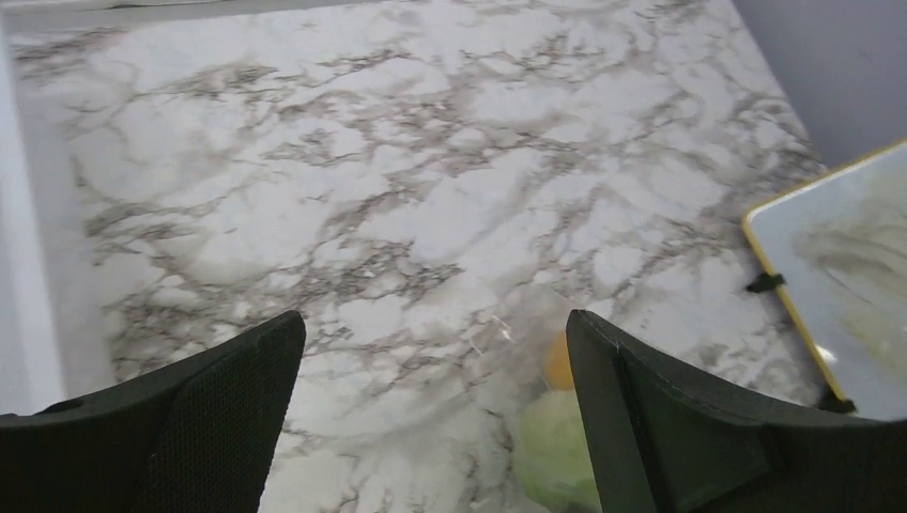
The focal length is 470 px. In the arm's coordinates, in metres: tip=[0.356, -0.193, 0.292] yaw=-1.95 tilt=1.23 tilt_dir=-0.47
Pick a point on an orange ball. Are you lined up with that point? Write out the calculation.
Orange ball: pixel (558, 373)
Spot straight below the gripper: (365, 387)
Error right in the picture ~ 0.162 m
Error up in the picture ~ 0.011 m
Picture right, in the arm's axes = (cos(yaw), sin(yaw)) = (cos(-1.95), sin(-1.95)) = (-0.370, -0.929)
Picture up, in the arm's axes = (-sin(yaw), cos(yaw)) = (0.929, -0.370)
Move = error right * picture right + error up * picture up = 0.162 * (-0.370, -0.929) + 0.011 * (0.929, -0.370) = (-0.050, -0.155) m
New position = tip + move = (0.356, -0.193) + (-0.050, -0.155) = (0.306, -0.348) m
Distance to move = sqrt((-0.050)**2 + (-0.155)**2) = 0.163 m
Lined up (within 0.02 m)? 0.163 >= 0.02, so no
